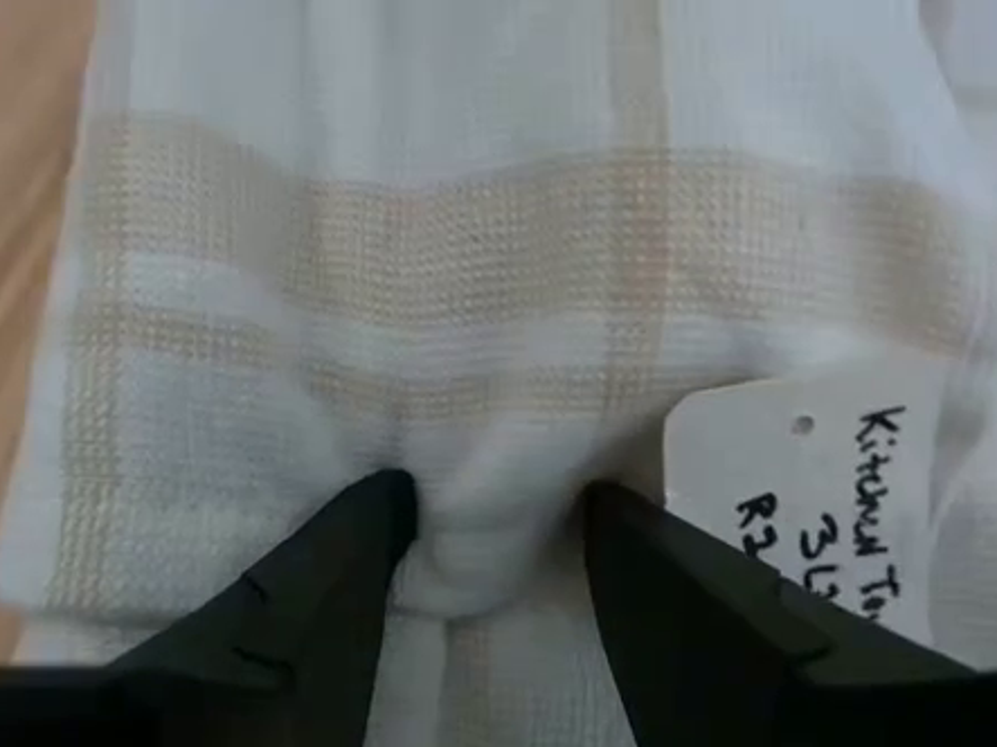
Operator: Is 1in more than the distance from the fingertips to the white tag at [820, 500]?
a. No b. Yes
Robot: a.
